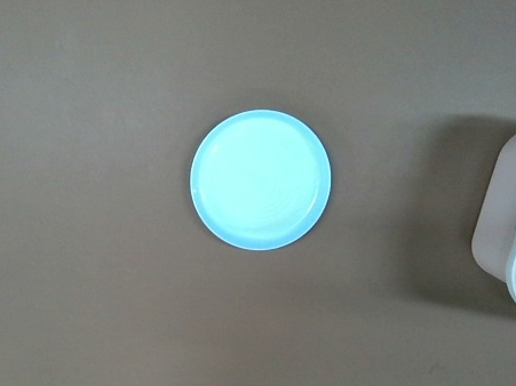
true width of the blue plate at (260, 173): 18.5 cm.
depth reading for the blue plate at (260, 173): 59.6 cm.
